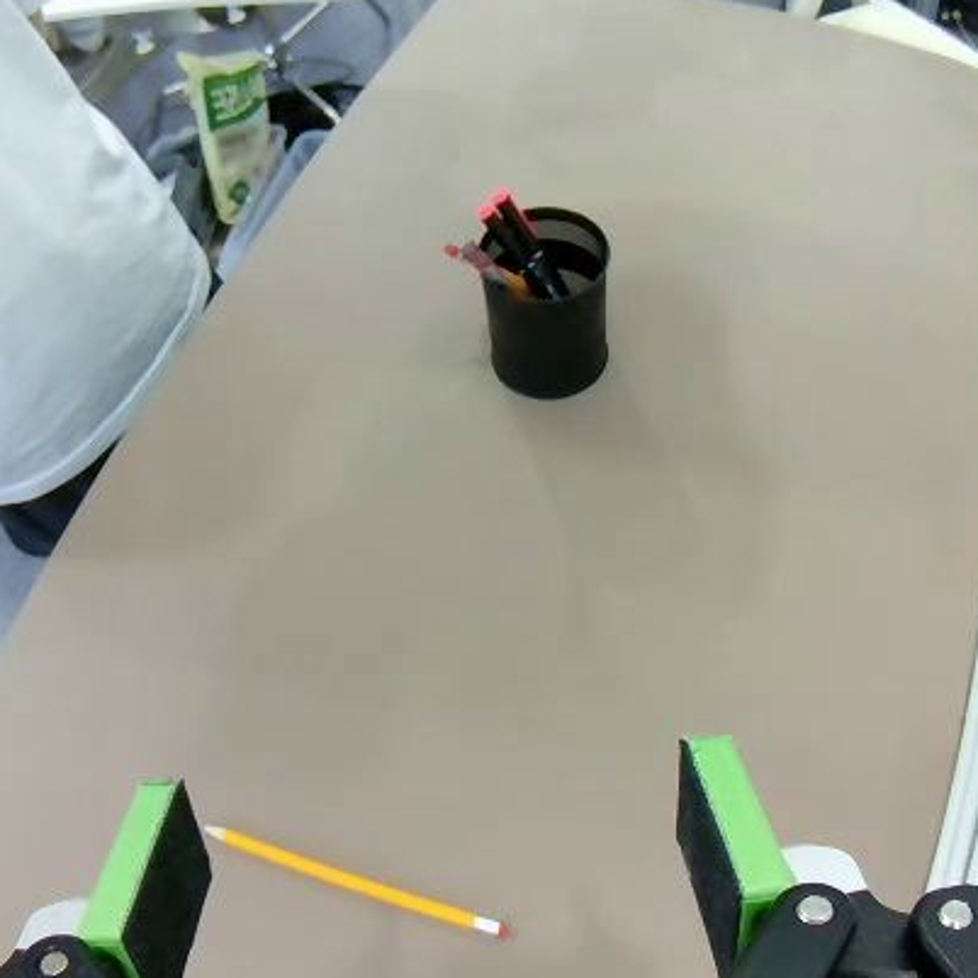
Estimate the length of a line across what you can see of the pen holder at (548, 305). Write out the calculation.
Actual span ≈ 7.3 cm
Edge pixels: (487, 301), (604, 304)
Span in the image = sqrt((604 - 487)^2 + (304 - 301)^2) = 117 px
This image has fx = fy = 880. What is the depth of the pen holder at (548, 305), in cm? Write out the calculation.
Depth = focal length * actual span / span in the image = 880 * 7.3 / 117 = 54.9 cm
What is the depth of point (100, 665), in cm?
55.4
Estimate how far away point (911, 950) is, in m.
0.09
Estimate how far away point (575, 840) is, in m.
0.46
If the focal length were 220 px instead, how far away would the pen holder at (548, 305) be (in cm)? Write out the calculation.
Depth = focal length * actual span / span in the image = 220 * 7.3 / 117 = 13.7 cm
